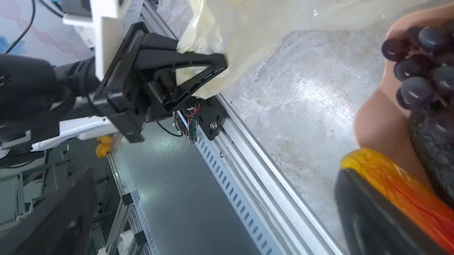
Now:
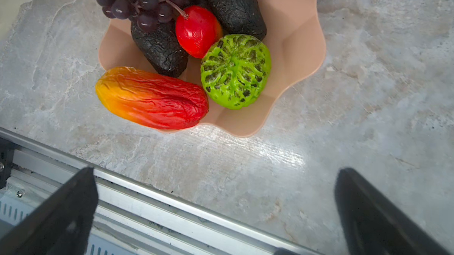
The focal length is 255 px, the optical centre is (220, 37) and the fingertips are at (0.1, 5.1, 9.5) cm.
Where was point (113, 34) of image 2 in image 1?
[379, 102]
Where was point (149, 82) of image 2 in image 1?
[432, 216]
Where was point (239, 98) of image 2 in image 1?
out of view
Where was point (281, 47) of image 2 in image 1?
out of view
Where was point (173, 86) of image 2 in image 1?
out of view
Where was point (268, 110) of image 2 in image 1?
out of view
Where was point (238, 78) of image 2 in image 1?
out of view
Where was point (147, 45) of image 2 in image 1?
[436, 152]
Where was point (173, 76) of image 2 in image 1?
out of view
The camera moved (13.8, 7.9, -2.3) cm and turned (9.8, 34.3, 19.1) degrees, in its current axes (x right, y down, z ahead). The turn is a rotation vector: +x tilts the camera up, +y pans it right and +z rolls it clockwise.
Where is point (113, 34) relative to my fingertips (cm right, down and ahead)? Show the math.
Same point in image 1: (379, 102)
Lens distortion: small
Corrected for the turn = (379, 102) rotated by (-9.8, -34.3, -19.1) degrees = (231, 110)
Parallax in x = 231 - 113 = 118 px
Pixels from centre = 231 - 220 = 11 px
Depth = (focal length * move right - pixels from centre * move ahead) / parallax = (255 * 13.8 - 11 * (-2.3)) / 118 = (3519 - (-25.3)) / 118 = 3544.3 / 118 = 30.0 cm
Right of the camera ~ -12.7 cm
Down from the camera ~ -0.2 cm
Offset = (right, down, depth) - fingertips = (-12.7, -0.2, 30.0) - (0.1, 5.1, 9.5) = (-12.8, -5.3, 20.5) cm
Would the fingertips close on that exact spot? no
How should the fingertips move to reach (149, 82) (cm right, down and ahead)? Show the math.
Same point in image 1: (432, 216)
Lens distortion: small
Corrected for the turn = (432, 216) rotated by (-9.8, -34.3, -19.1) degrees = (296, 178)
Parallax in x = 296 - 149 = 147 px
Pixels from centre = 296 - 220 = 76 px
Depth = (focal length * move right - pixels from centre * move ahead) / parallax = (255 * 13.8 - 76 * (-2.3)) / 147 = (3519 - (-174.8)) / 147 = 3693.8 / 147 = 25.1 cm
Right of the camera ~ -7.0 cm
Down from the camera ~ 4.2 cm
Offset = (right, down, depth) - fingertips = (-7.0, 4.2, 25.1) - (0.1, 5.1, 9.5) = (-7.1, -0.9, 15.6) cm
Would the fingertips close on that exact spot? no
